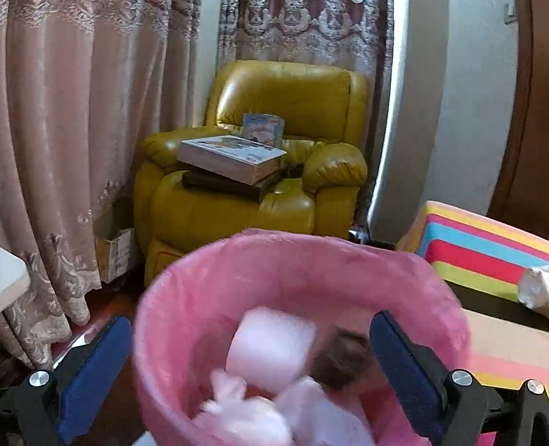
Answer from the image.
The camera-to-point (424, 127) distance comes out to 1.39 m.
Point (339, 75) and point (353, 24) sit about 0.43 m from each other.
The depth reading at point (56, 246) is 0.72 m.
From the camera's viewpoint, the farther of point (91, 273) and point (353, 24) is point (353, 24).
